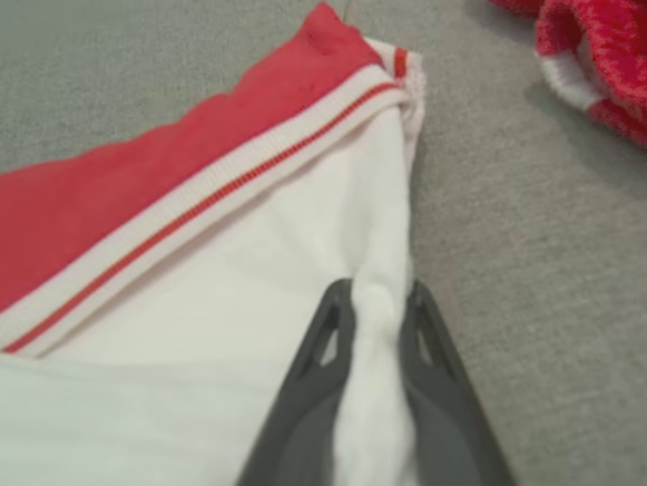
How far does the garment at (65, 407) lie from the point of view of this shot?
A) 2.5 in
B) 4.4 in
B
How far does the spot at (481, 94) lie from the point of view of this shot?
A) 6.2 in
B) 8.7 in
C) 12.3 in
A
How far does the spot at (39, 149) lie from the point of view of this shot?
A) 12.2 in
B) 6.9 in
B
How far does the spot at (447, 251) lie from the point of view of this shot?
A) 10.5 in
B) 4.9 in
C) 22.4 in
B
